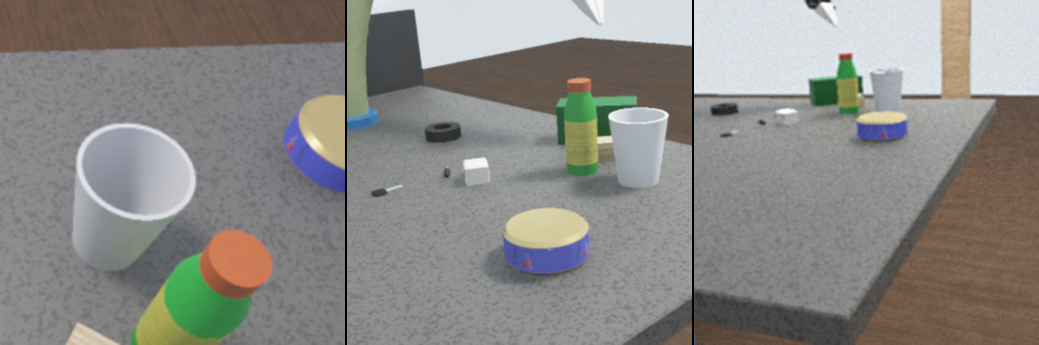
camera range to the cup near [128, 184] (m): 0.39
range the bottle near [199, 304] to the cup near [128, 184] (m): 0.13
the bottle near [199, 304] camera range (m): 0.28
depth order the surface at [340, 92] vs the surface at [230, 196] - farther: surface at [340, 92]
